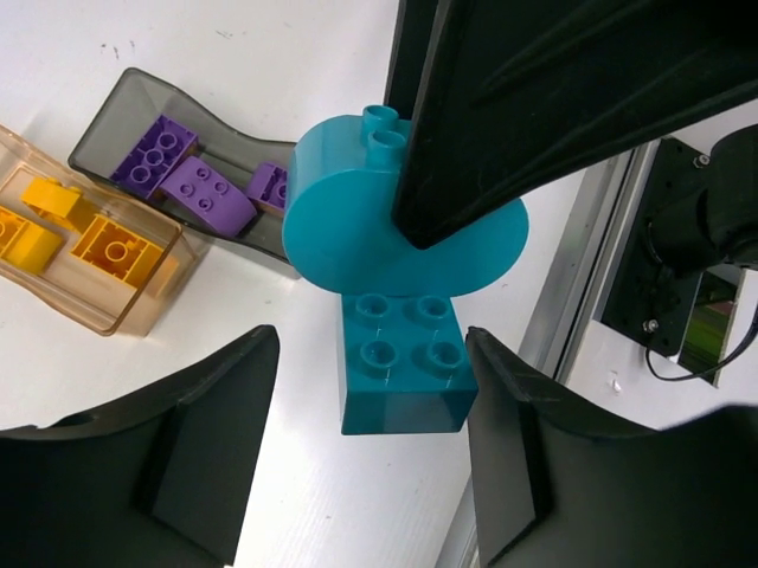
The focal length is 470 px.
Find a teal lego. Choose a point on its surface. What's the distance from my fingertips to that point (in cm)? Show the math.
Where the fingertips would meet: at (360, 340), depth ≈ 14.9 cm
Teal lego: at (406, 378), depth ≈ 10.9 cm
Forward = object depth - fingertip depth = 10.9 - 14.9 = -4.0 cm
Right of the fingertips ≈ 1.3 cm
Down from the fingertips ≈ 0.4 cm
Distance = √(forward² + right² + down²) = √((-4.0)² + 1.3² + 0.4²) = 4.2 cm
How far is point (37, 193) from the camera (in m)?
0.306
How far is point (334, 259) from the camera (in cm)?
11.9
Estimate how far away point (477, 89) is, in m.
0.089
